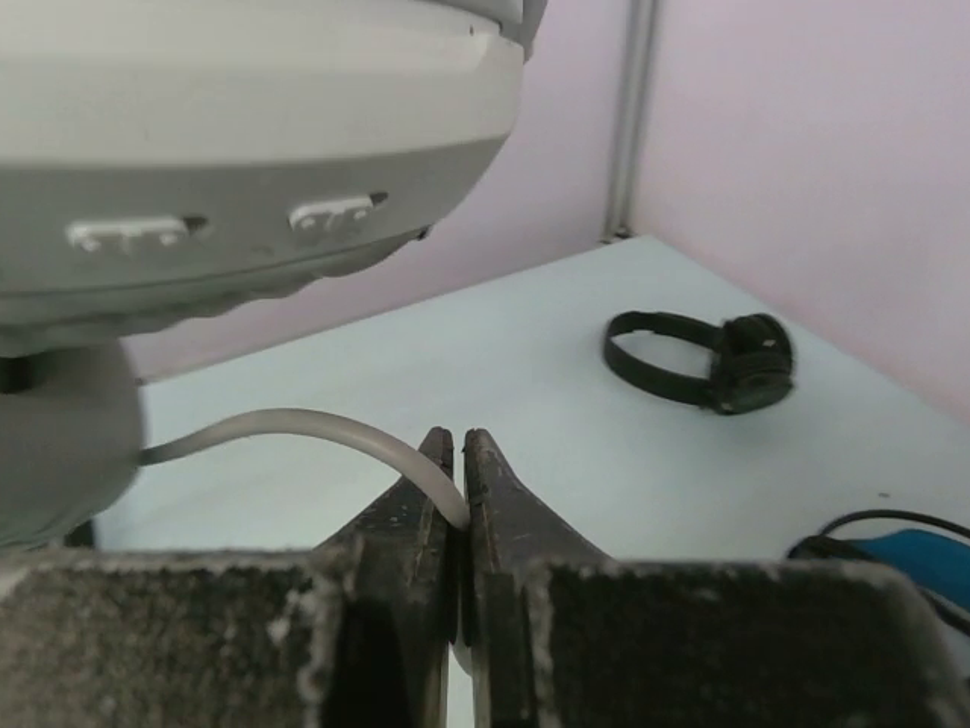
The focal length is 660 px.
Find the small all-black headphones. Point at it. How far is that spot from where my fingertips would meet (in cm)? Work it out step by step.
Where the fingertips would meet: pixel (458, 443), depth ~ 14.9 cm
Small all-black headphones: pixel (747, 382), depth ~ 54.9 cm
Forward = object depth - fingertip depth = 54.9 - 14.9 = 40.0 cm
Right of the fingertips ~ 24.2 cm
Down from the fingertips ~ -0.3 cm
Straight-line distance = sqrt(forward**2 + right**2 + down**2) = sqrt(40.0**2 + 24.2**2 + (-0.3)**2) = 46.8 cm
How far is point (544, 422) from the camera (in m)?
0.595
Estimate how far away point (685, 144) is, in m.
0.778
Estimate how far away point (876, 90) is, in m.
0.565
